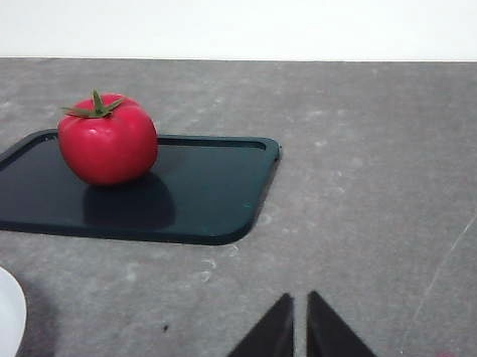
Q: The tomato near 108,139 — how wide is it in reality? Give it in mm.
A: Just about 75 mm.
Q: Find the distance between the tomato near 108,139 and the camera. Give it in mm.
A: It's roughly 356 mm from the lens.
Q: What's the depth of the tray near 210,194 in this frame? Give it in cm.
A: Looks like 38.0 cm.
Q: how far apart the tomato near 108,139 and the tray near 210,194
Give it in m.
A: The distance is about 0.090 m.
